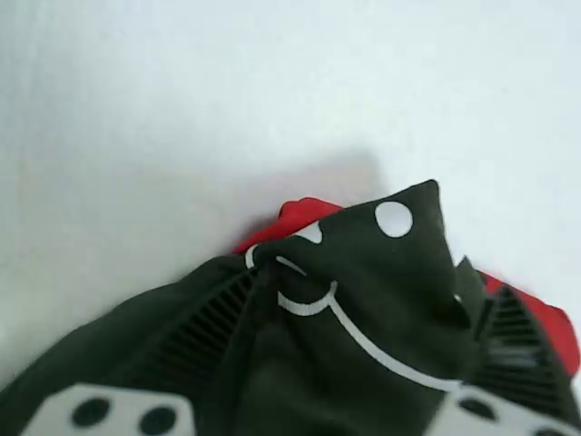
If I drew a straight line from the spot at x=237, y=169 to the spot at x=23, y=189, how long would it be?
(1) 17.0cm (2) 28.0cm (3) 10.3cm (4) 6.3cm
Answer: (4)
Which is at a greater distance from the camera, the spot at x=237, y=169 or the spot at x=187, y=379?
(1) the spot at x=237, y=169 (2) the spot at x=187, y=379
Answer: (1)
For the spot at x=80, y=123 and the spot at x=183, y=386, which is farther from the camera?
(1) the spot at x=183, y=386 (2) the spot at x=80, y=123
Answer: (2)
please estimate depth for the spot at x=286, y=256
(1) 2.5cm (2) 1.1cm (3) 11.6cm (4) 5.4cm
Answer: (3)
What distance separates the spot at x=89, y=37 from the camera?
(1) 43.7cm (2) 22.9cm (3) 6.3cm (4) 12.0cm
Answer: (4)
Looking at this photo, what's the depth of the spot at x=23, y=189?
(1) 24.6cm (2) 5.9cm (3) 12.1cm
Answer: (3)
